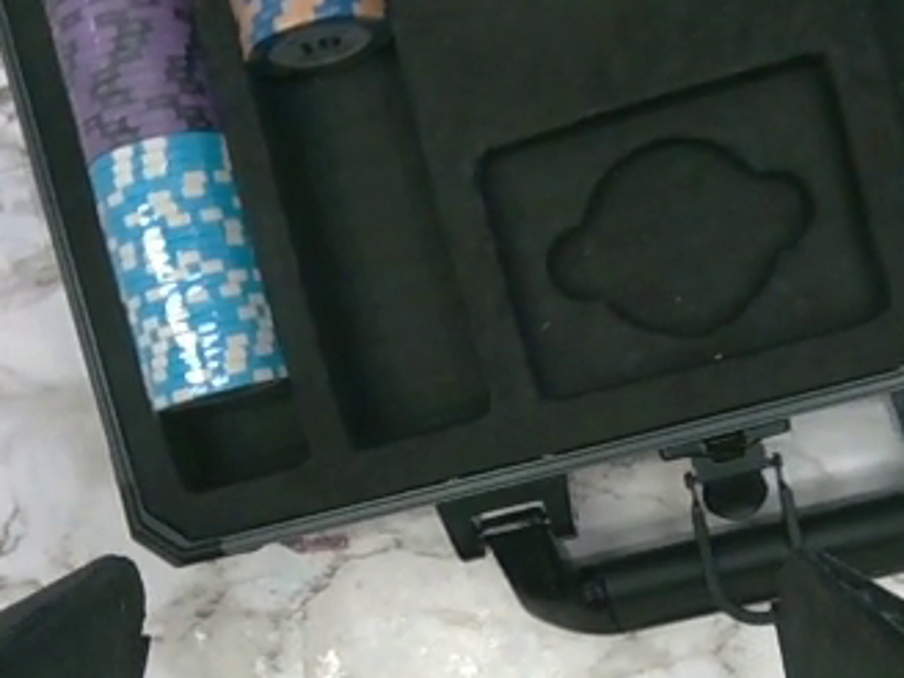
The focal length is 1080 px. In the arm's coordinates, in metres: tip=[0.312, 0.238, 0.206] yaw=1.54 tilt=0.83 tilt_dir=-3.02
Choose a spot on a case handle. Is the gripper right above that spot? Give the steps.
Case handle: at (756, 560)
Where the gripper would land: (577, 490)
Error right in the picture ≈ 0.047 m
Error up in the picture ≈ -0.023 m
Picture right, in the arm's axes = (cos(yaw), sin(yaw)) = (cos(1.54), sin(1.54)) = (0.031, 1.000)
Picture up, in the arm's axes = (-sin(yaw), cos(yaw)) = (-1.000, 0.031)
Move = error right × picture right + error up × picture up = 0.047 × (0.031, 1.000) + (-0.023) × (-1.000, 0.031) = (0.024, 0.046) m
Goal = tip + move = (0.312, 0.238) + (0.024, 0.046) = (0.336, 0.284) m
Length of the move = √(0.024² + 0.046²) = 0.052 m
Lined up (within 0.02 m)? 0.052 ≥ 0.02, so no
